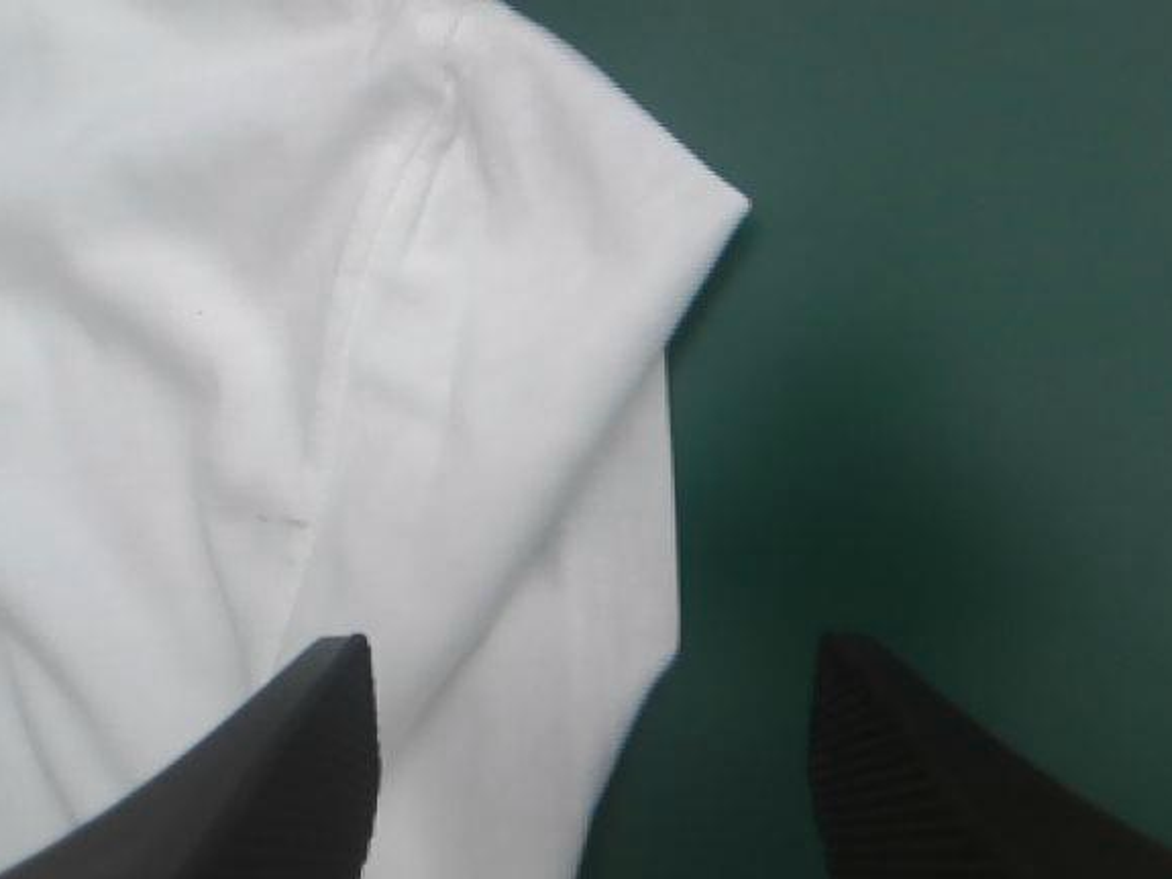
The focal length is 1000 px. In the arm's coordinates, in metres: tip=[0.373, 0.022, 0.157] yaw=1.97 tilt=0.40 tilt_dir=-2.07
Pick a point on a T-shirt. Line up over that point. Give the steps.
T-shirt: at (312, 286)
Spot straight below the gripper: (684, 582)
Error right in the image ≈ -0.084 m
Error up in the image ≈ 0.059 m
Image right, in the arm's axes = (cos(yaw), sin(yaw)) = (cos(1.97), sin(1.97)) = (-0.389, 0.921)
Image up, in the arm's axes = (-sin(yaw), cos(yaw)) = (-0.921, -0.389)
Move = error right × image right + error up × image up = -0.084 × (-0.389, 0.921) + 0.059 × (-0.921, -0.389) = (-0.022, -0.100) m
New position = tip + move = (0.373, 0.022) + (-0.022, -0.100) = (0.351, -0.078) m
Length of the move = √((-0.022)² + (-0.100)²) = 0.102 m
Lined up before the move (within 0.02 m)? 0.102 ≥ 0.02, so no
